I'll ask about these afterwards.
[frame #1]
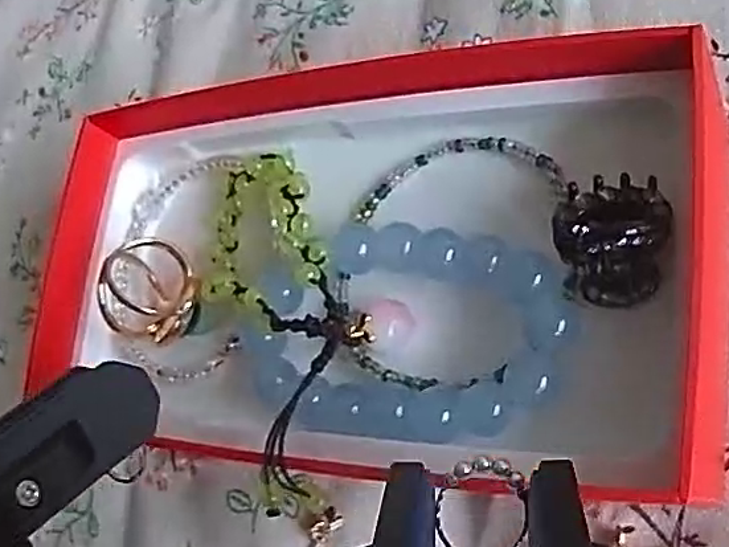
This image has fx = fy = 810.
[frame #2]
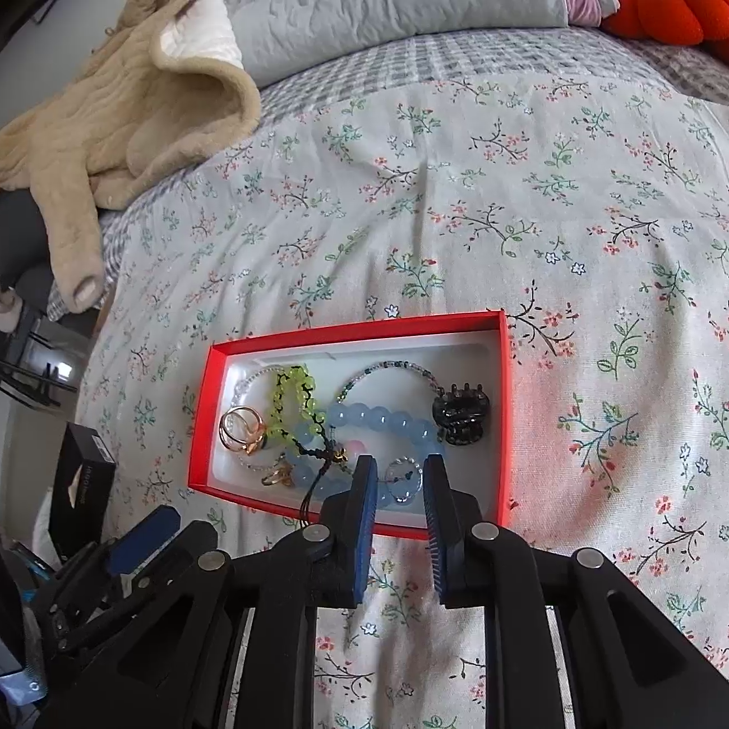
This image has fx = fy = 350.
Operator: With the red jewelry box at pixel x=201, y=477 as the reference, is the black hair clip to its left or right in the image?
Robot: right
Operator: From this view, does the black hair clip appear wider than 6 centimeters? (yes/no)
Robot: no
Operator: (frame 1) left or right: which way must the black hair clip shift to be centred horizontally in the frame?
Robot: left
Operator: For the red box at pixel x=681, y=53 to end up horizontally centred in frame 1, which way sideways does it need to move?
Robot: left
